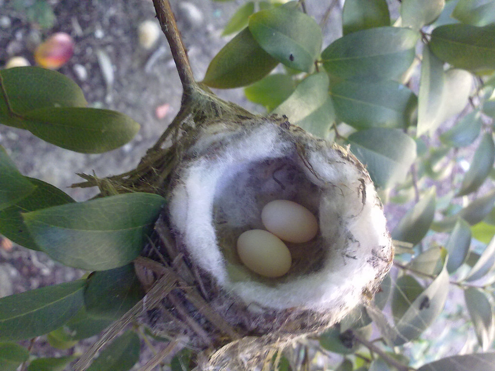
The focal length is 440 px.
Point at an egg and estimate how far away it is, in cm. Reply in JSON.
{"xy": [289, 221], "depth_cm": 10.4}
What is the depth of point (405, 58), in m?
0.101
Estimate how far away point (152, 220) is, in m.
0.079
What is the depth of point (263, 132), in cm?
8.8
